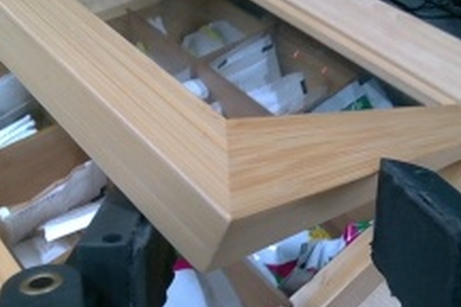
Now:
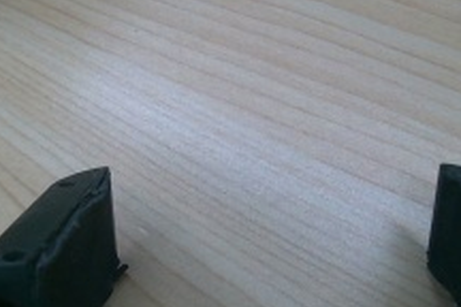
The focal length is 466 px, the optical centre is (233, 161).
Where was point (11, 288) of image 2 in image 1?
on the gripper
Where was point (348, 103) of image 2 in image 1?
out of view
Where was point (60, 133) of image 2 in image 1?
out of view
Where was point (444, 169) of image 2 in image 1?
on the gripper
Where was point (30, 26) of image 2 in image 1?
out of view
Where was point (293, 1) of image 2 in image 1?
out of view
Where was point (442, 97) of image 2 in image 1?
out of view
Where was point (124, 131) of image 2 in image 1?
out of view
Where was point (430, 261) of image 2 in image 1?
on the gripper
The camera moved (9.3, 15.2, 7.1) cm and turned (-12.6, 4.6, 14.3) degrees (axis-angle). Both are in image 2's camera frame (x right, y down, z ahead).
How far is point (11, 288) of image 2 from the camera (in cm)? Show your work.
Match in image 1: it moves with the camera, so can't triangulate
Depth ≈ 5.9 cm
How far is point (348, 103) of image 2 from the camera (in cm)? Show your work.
Match in image 1: out of view, so can't triangulate
Depth ≈ 12.5 cm
